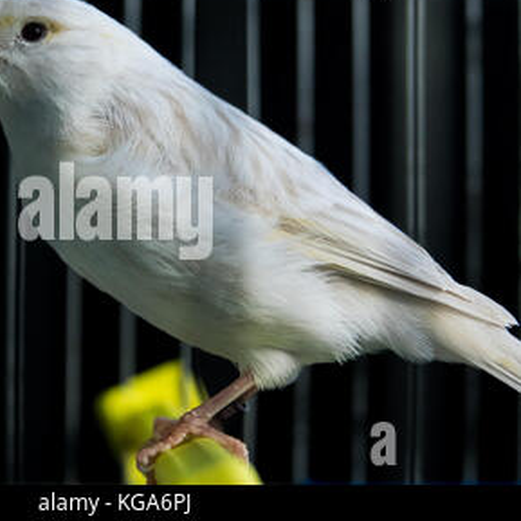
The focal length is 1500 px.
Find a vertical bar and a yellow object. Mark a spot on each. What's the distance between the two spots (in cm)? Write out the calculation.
Vertical bar: pixel (17, 296), depth ~ 29.8 cm
Yellow object: pixel (166, 402), depth ~ 29.1 cm
Offset across the image ~ 3.6 cm
Depth offset = 29.8 - 29.1 = 0.7 cm
Distance = sqrt(offset across the image**2 + depth offset**2) = sqrt(3.6**2 + 0.7**2) = 3.7 cm
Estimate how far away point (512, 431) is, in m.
0.36
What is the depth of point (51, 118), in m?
0.25
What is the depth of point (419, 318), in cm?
25.4
